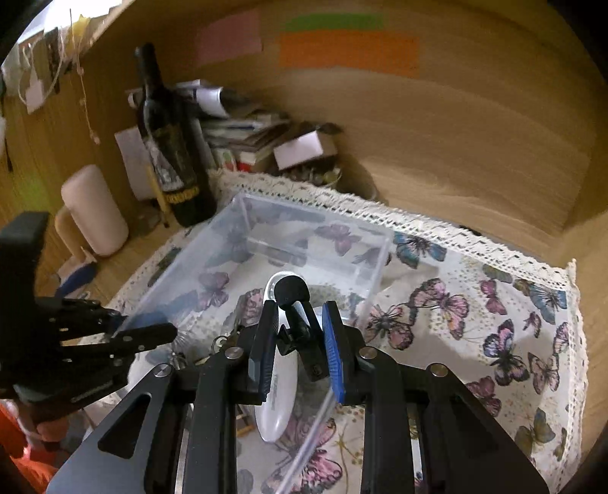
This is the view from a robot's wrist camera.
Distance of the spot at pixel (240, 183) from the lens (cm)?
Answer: The depth is 34 cm.
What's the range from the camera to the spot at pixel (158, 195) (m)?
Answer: Close to 0.35 m.
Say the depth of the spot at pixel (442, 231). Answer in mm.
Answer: The camera is 268 mm from the spot at pixel (442, 231).
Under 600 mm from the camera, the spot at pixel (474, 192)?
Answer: Yes.
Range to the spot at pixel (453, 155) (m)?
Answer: Close to 0.26 m.
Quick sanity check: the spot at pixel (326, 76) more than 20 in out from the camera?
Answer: No.
